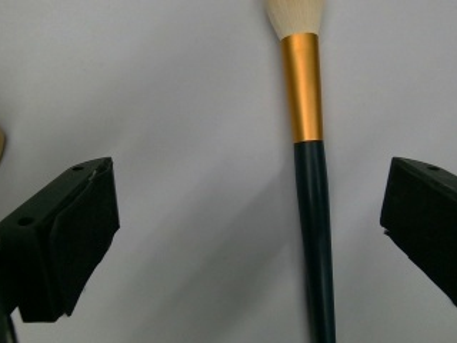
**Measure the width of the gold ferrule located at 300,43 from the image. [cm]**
1.3 cm

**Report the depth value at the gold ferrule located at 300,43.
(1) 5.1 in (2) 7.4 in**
1

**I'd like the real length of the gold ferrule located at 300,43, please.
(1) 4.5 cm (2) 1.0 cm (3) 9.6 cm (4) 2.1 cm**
1

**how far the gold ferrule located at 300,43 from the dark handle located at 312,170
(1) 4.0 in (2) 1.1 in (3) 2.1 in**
3

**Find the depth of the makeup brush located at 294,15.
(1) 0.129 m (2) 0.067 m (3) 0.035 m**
1

